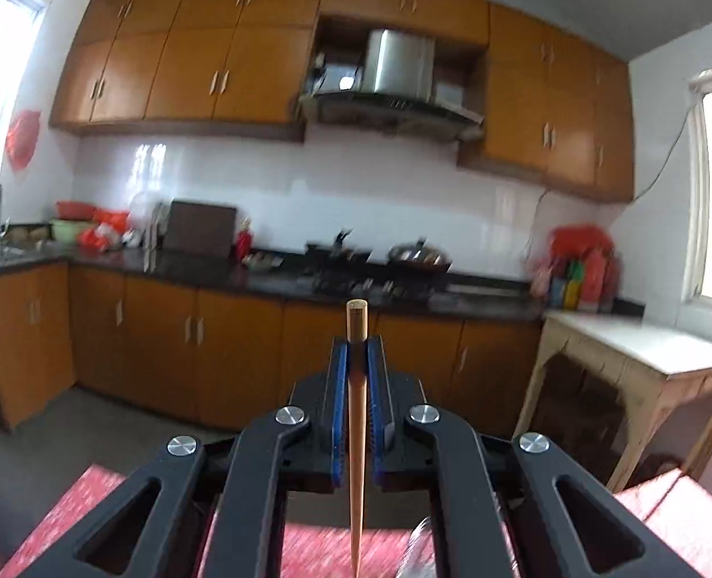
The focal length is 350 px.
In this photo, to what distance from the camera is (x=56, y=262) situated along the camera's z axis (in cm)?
120.5

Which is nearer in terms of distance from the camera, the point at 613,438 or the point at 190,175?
the point at 613,438

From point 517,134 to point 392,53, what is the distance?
0.745 m

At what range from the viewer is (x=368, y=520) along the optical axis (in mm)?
1127

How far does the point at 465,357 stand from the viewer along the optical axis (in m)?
1.481

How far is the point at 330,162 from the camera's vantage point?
184.3cm

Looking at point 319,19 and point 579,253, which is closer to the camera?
point 319,19

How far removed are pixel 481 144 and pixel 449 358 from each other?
1.033 meters

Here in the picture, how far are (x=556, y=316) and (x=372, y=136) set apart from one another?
134.9cm

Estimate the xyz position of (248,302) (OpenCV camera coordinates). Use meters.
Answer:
(-0.432, 0.059, 1.375)

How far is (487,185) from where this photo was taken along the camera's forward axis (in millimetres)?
1908

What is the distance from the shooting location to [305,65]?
138.6cm

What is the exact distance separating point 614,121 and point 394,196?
1.482 m

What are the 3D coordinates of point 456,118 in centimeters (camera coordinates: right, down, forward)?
(46.0, -76.5, 140.8)

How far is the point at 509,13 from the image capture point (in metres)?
1.365

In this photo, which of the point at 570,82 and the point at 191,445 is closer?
the point at 191,445

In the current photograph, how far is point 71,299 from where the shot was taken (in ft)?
4.358
